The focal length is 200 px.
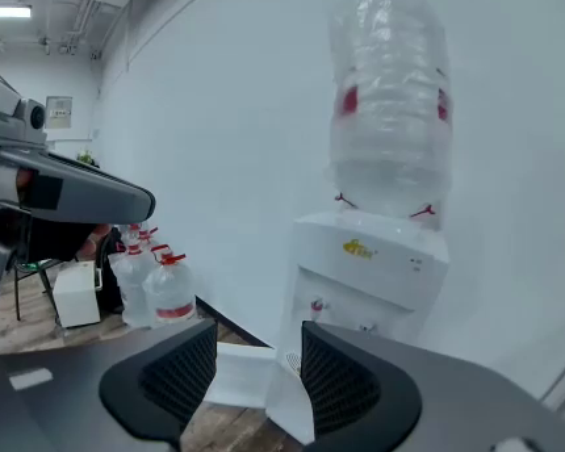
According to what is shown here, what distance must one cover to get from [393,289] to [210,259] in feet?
3.058

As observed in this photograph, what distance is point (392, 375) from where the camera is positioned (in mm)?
49

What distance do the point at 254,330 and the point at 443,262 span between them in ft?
3.024

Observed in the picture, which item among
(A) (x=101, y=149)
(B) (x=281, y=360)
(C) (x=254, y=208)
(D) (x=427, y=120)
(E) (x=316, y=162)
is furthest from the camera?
(A) (x=101, y=149)

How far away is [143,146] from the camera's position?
129.5 centimetres

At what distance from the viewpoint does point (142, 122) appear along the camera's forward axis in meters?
1.265

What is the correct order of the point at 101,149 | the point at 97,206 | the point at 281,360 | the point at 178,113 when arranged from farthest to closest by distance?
the point at 101,149 > the point at 178,113 > the point at 281,360 > the point at 97,206

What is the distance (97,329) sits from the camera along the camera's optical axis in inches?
30.47

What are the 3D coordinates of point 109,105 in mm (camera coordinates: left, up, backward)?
(2230, 1618, -1800)

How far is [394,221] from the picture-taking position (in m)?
0.350

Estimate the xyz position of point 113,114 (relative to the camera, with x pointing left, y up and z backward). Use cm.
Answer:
(201.6, 138.0, -172.1)

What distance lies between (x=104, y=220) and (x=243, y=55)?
3.061 feet

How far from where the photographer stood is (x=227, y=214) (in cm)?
89.1

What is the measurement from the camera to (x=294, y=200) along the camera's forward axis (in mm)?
697

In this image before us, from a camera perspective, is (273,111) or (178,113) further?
(178,113)

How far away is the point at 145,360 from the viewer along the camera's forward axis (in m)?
0.048

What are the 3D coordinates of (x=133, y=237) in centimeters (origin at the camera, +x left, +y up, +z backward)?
(106.1, -7.9, -118.3)

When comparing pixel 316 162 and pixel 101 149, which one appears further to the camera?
pixel 101 149

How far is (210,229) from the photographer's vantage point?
0.979m

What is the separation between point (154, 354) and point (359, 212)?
0.402 metres

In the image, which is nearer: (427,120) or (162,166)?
(427,120)

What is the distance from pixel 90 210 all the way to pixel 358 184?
1.298 feet

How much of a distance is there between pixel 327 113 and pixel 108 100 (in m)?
3.106
